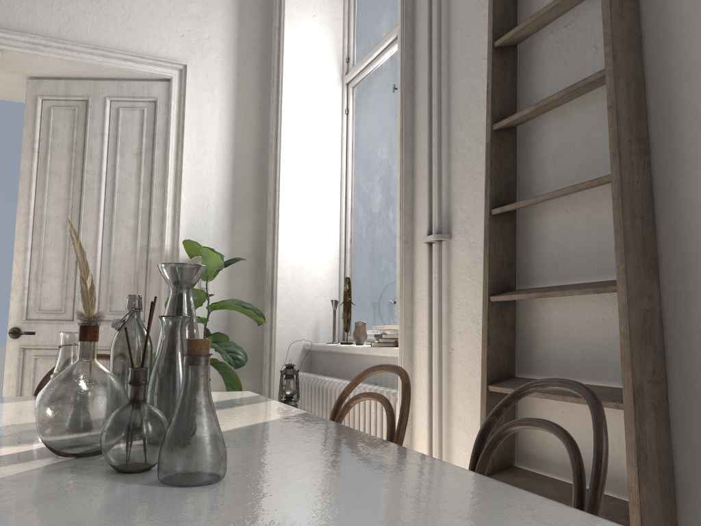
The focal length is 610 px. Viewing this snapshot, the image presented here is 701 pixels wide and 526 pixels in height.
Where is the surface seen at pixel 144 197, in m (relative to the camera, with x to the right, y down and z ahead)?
(-1.46, -0.50, 4.29)

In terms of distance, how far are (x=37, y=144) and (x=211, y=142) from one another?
121 centimetres

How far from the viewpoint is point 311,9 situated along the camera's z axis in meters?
4.46

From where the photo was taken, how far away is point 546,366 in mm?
1689

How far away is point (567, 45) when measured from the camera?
1.68 m

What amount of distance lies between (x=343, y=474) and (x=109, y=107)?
4.09 m

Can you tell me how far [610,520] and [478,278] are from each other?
2.86 ft

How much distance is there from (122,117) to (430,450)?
3.40 metres

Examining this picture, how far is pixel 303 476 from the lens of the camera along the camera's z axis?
37.4 inches

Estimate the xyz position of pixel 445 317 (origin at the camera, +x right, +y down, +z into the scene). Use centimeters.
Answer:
(34, 18, 218)

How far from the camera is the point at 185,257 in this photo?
14.0 ft

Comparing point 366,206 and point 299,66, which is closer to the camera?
point 366,206

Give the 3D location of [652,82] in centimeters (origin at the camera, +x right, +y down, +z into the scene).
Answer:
(71, -43, 142)

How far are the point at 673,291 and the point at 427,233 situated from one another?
1021 millimetres

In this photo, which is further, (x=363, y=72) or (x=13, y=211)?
(x=13, y=211)

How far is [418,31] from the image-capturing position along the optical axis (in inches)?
97.9

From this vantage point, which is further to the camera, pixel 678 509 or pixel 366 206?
pixel 366 206

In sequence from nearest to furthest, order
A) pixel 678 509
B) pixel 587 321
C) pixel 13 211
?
1. pixel 678 509
2. pixel 587 321
3. pixel 13 211

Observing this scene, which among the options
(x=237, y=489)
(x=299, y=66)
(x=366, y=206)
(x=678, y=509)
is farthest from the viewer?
(x=299, y=66)

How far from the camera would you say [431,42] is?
7.63 ft

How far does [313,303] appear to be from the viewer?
13.9 feet

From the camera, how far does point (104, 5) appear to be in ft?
13.9

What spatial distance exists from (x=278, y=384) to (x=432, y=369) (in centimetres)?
205
